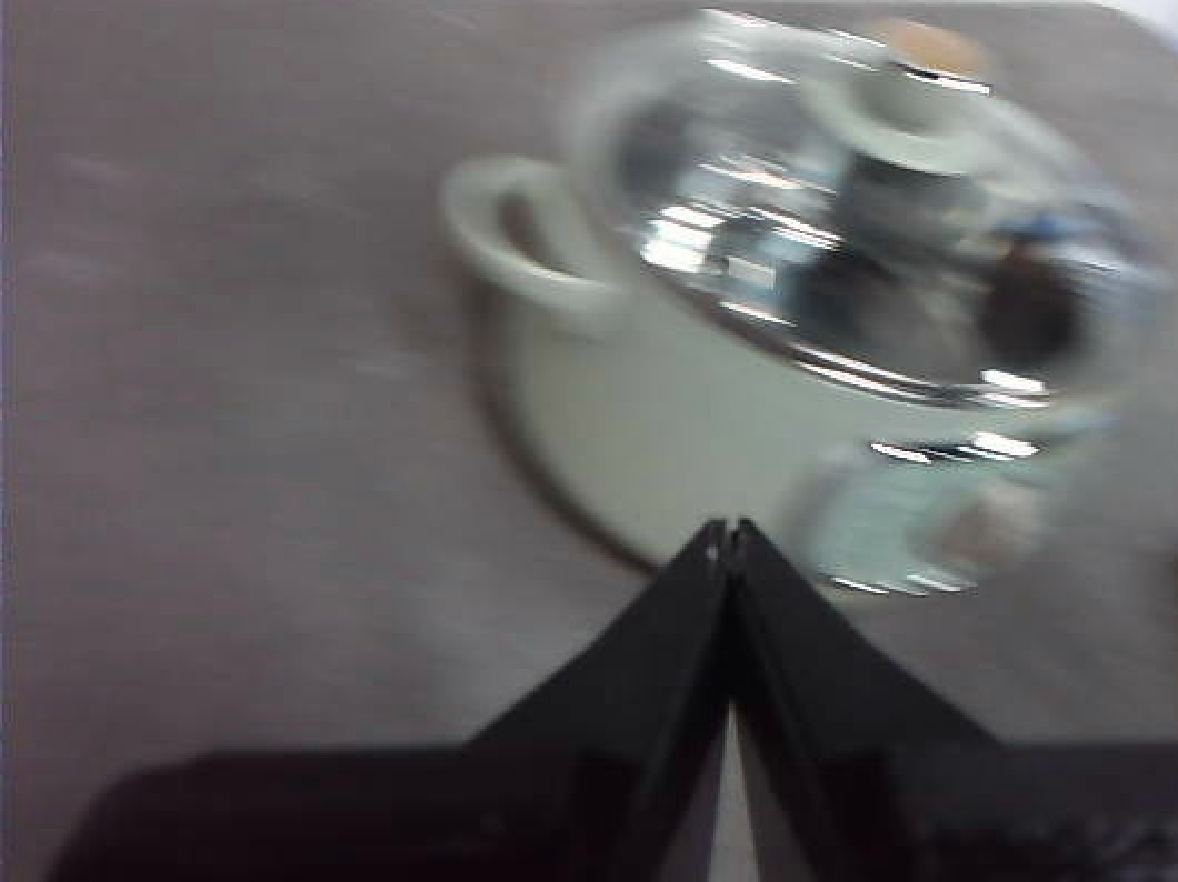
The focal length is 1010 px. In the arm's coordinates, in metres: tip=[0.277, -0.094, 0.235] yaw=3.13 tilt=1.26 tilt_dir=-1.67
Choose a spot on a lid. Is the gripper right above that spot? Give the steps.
Lid: at (965, 209)
Going straight down, the gripper lands: below the image
Offset right in the image ~ 0.123 m
Offset up in the image ~ 0.275 m
Image right, in the arm's axes = (cos(yaw), sin(yaw)) = (cos(3.13), sin(3.13)) = (-1.000, 0.012)
Image up, in the arm's axes = (-sin(yaw), cos(yaw)) = (-0.012, -1.000)
Move = offset right * image right + offset up * image up = 0.123 * (-1.000, 0.012) + 0.275 * (-0.012, -1.000) = (-0.126, -0.274) m
Target = tip + move = (0.277, -0.094) + (-0.126, -0.274) = (0.151, -0.368) m
Length of the move = sqrt((-0.126)**2 + (-0.274)**2) = 0.302 m
Lined up (within 0.02 m)? 0.302 >= 0.02, so no
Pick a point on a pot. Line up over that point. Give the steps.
Pot: at (912, 387)
Going straight down, the gripper lands: below the image
Offset right in the image ~ 0.077 m
Offset up in the image ~ 0.144 m
Image right, in the arm's axes = (cos(yaw), sin(yaw)) = (cos(3.13), sin(3.13)) = (-1.000, 0.012)
Image up, in the arm's axes = (-sin(yaw), cos(yaw)) = (-0.012, -1.000)
Move = offset right * image right + offset up * image up = 0.077 * (-1.000, 0.012) + 0.144 * (-0.012, -1.000) = (-0.079, -0.143) m
Target = tip + move = (0.277, -0.094) + (-0.079, -0.143) = (0.198, -0.237) m
Length of the move = sqrt((-0.079)**2 + (-0.143)**2) = 0.163 m
Lined up before moving (within 0.02 m)? 0.163 >= 0.02, so no
